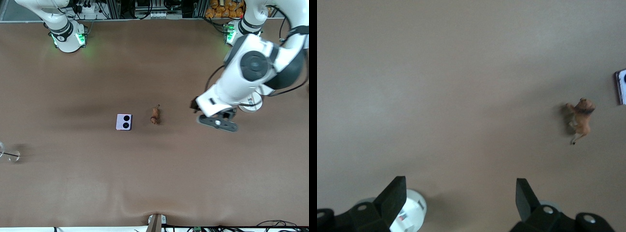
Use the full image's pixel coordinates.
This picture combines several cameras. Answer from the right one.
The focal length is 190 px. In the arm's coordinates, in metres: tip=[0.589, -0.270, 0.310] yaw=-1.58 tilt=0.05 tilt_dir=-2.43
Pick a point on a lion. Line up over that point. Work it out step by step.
Lion: pixel (579, 118)
Spot straight below the gripper: (464, 126)
Gap right in the picture ≈ 0.274 m
Gap up in the picture ≈ 0.020 m
Picture right, in the arm's axes = (cos(yaw), sin(yaw)) = (cos(-1.58), sin(-1.58)) = (-0.009, -1.000)
Picture up, in the arm's axes = (-sin(yaw), cos(yaw)) = (1.000, -0.009)
Move = gap right · picture right + gap up · picture up = 0.274 · (-0.009, -1.000) + 0.020 · (1.000, -0.009) = (0.018, -0.274) m
New position = tip + move = (0.589, -0.270) + (0.018, -0.274) = (0.607, -0.544) m
Distance to move = √(0.018² + (-0.274)²) = 0.275 m
Lined up already (within 0.02 m)? 0.275 ≥ 0.02, so no
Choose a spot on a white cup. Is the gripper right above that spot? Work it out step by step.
White cup: pixel (411, 215)
Spot straight below the gripper: (464, 126)
Gap right in the picture ≈ -0.144 m
Gap up in the picture ≈ -0.227 m
Picture right, in the arm's axes = (cos(yaw), sin(yaw)) = (cos(-1.58), sin(-1.58)) = (-0.009, -1.000)
Picture up, in the arm's axes = (-sin(yaw), cos(yaw)) = (1.000, -0.009)
Move = gap right · picture right + gap up · picture up = -0.144 · (-0.009, -1.000) + (-0.227) · (1.000, -0.009) = (-0.226, 0.146) m
New position = tip + move = (0.589, -0.270) + (-0.226, 0.146) = (0.363, -0.124) m
Distance to move = √((-0.226)² + 0.146²) = 0.269 m
Lined up (within 0.02 m)? 0.269 ≥ 0.02, so no
